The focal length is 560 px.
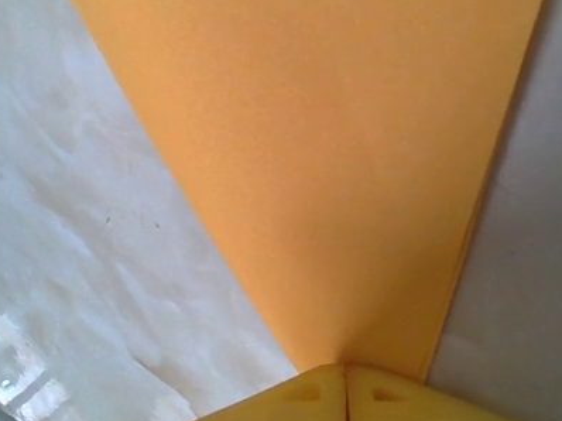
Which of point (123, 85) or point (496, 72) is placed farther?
point (123, 85)

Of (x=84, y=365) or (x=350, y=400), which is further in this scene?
(x=84, y=365)

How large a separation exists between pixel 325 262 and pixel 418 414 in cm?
2.5

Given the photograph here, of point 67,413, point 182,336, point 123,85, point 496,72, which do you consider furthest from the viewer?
point 67,413

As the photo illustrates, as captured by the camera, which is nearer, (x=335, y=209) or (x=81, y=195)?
(x=335, y=209)

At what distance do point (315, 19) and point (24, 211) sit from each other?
106mm

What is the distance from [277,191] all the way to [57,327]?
0.10 m

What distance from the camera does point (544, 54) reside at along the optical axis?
0.176 ft

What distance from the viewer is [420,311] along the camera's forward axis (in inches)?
3.04

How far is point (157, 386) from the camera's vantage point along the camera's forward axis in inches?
5.47

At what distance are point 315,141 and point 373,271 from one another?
0.02 meters

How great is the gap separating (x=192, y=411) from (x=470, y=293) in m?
0.09

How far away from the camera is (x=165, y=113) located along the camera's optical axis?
0.09 m

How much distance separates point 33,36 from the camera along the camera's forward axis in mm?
112

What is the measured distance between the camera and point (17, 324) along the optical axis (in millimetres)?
181

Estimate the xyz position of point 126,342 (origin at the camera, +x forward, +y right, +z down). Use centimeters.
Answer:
(14.0, -3.7, 3.2)

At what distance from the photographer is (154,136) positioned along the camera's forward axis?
0.326 ft

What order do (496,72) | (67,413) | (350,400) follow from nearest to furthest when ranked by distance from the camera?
1. (496,72)
2. (350,400)
3. (67,413)

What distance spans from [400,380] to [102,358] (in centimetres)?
9.5

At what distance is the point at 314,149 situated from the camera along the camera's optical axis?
0.08 metres

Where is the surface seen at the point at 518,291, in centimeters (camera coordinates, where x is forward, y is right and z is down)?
(6.7, 3.0, 1.0)

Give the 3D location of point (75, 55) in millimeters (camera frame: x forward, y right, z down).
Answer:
(105, -38, -29)

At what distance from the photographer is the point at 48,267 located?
15.0 cm
